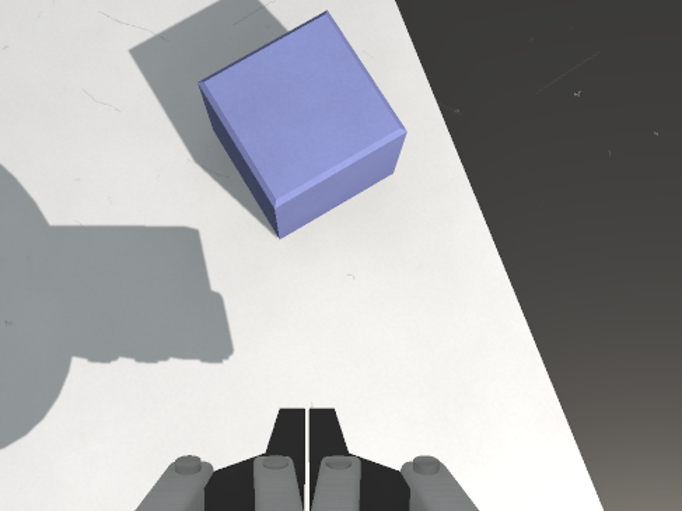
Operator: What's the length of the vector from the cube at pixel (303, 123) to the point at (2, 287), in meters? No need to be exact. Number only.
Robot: 0.10
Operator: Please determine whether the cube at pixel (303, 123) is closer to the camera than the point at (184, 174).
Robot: yes
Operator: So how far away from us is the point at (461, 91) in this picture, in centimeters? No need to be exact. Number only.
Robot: 24
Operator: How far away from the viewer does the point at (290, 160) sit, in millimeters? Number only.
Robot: 194
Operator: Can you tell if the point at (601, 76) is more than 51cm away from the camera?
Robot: no
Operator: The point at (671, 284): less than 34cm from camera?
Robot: yes
